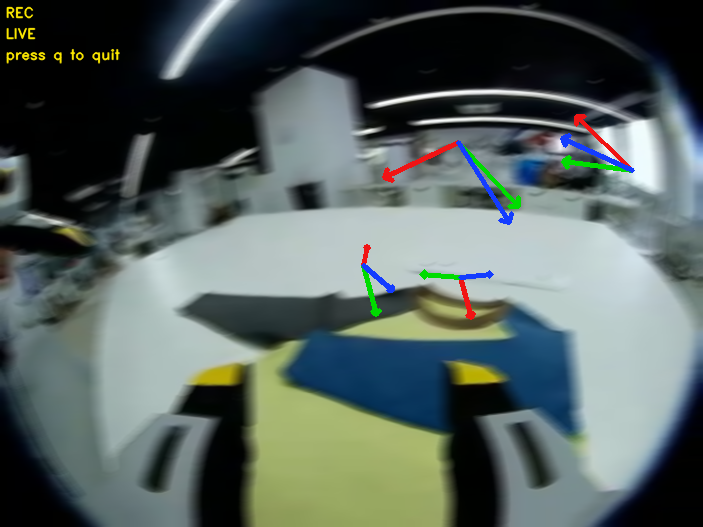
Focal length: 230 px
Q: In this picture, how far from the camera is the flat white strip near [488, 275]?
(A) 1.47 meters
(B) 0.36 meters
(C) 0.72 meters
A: B
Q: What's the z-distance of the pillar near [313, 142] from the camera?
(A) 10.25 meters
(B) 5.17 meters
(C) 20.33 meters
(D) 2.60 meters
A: D
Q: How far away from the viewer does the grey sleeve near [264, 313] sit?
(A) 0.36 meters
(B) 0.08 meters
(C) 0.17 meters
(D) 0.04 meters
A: A
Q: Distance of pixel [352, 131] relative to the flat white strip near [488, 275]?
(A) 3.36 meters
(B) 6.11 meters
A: A
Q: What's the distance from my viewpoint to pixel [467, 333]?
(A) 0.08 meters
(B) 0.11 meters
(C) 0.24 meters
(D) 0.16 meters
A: C
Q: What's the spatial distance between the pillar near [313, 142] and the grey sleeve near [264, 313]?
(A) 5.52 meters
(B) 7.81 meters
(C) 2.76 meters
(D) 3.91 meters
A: C
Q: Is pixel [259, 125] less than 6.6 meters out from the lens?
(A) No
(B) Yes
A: B
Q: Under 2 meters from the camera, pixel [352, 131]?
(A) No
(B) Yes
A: A
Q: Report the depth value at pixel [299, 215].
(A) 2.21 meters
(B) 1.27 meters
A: B
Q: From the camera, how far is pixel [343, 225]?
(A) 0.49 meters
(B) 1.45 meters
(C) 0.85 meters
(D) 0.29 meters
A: C
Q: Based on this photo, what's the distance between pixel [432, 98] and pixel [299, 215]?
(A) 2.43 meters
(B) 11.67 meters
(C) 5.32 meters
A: C
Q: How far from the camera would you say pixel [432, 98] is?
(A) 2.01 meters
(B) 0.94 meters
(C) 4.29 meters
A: C
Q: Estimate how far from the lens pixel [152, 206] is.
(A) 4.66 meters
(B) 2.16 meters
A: A
